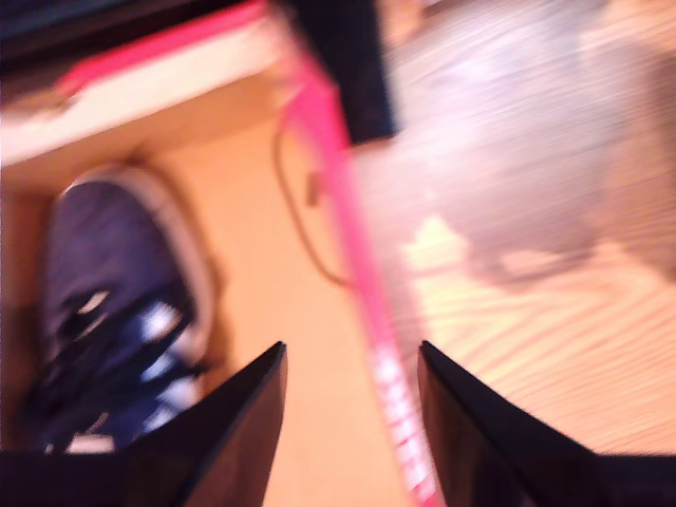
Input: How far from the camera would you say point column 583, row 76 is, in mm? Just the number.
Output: 273
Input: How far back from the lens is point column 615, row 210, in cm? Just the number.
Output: 26.8
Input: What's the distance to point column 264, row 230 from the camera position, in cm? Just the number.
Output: 29.4
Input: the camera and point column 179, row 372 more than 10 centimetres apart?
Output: Yes
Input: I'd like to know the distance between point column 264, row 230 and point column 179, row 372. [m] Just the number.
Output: 0.095
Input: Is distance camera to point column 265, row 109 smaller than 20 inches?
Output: Yes
